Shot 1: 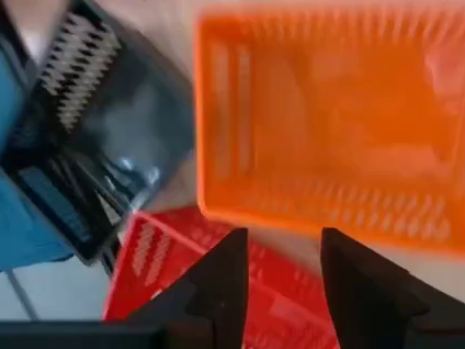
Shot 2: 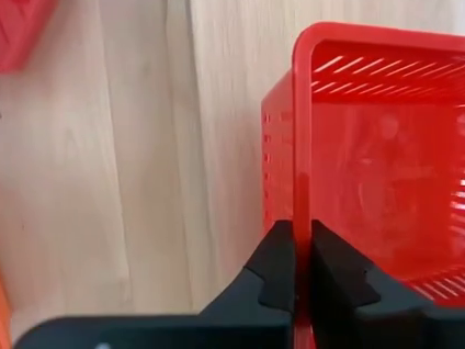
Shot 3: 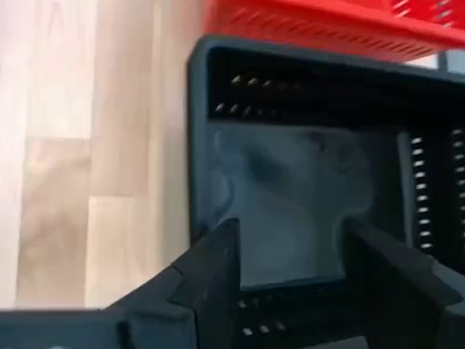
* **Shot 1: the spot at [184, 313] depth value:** 5.7 cm
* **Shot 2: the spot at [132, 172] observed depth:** 27.1 cm
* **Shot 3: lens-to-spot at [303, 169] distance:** 31.2 cm
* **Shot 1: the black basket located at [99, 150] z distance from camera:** 29.2 cm
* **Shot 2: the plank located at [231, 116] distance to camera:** 27.3 cm
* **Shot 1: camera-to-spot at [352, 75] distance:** 20.0 cm
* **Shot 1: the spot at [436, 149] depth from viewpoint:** 19.3 cm
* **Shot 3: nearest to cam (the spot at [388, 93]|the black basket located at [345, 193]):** the spot at [388, 93]
